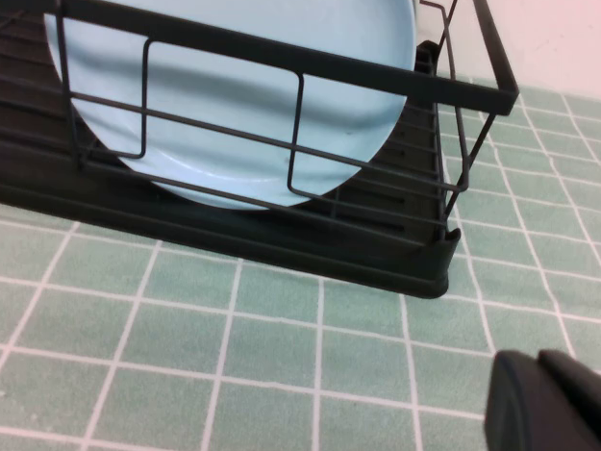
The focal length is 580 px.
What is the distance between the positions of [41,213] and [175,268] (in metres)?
0.090

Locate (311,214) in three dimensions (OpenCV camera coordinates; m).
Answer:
(0.006, -0.006, 0.350)

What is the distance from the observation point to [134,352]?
294 millimetres

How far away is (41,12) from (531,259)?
0.338m

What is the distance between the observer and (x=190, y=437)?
268 millimetres

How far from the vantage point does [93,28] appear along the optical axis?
30.1 centimetres

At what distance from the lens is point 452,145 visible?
0.504 metres

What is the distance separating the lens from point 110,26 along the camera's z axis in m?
0.247

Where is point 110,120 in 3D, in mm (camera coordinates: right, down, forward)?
(-108, -59, 330)

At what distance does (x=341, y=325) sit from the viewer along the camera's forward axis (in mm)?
333

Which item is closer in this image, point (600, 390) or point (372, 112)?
point (600, 390)

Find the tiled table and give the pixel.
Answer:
(187, 349)

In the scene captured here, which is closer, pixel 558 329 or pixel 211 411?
pixel 211 411

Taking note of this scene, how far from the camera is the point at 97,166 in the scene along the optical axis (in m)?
0.352

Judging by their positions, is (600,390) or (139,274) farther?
(139,274)

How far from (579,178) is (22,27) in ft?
1.579

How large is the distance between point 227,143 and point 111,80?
0.071 metres

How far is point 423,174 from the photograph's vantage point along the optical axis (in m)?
0.435
